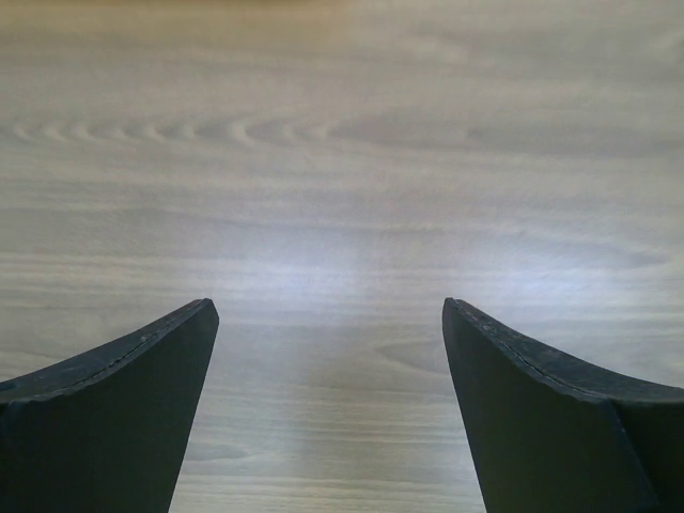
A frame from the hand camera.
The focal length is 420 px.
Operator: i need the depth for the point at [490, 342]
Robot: Depth: 10.5 centimeters.
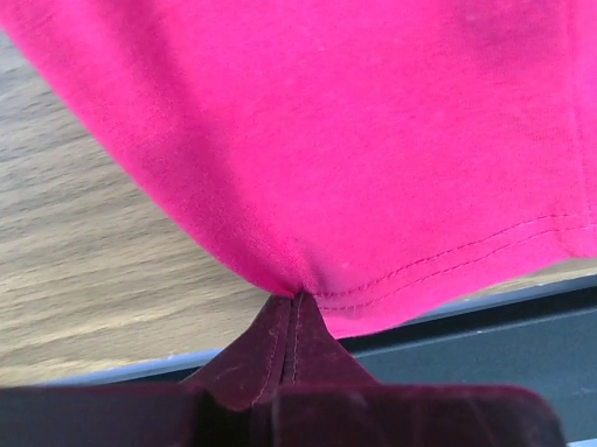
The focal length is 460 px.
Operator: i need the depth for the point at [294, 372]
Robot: Depth: 8.2 centimeters.
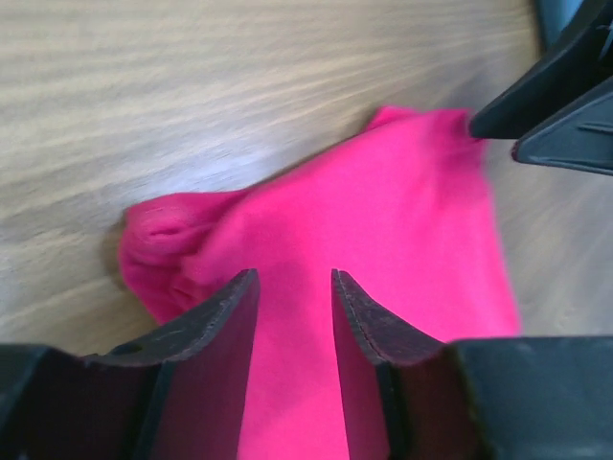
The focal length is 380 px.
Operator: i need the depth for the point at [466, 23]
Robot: Depth: 33.4 centimeters.
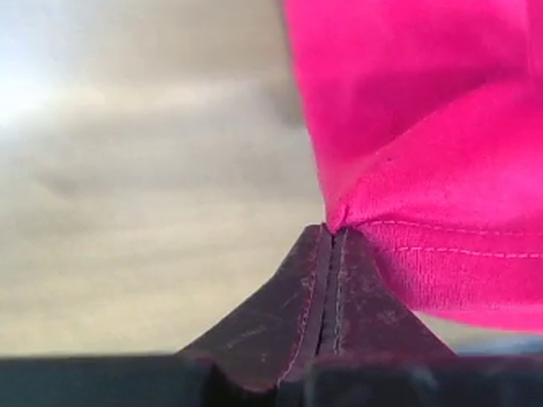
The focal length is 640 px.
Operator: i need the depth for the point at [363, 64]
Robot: Depth: 22.2 centimeters.
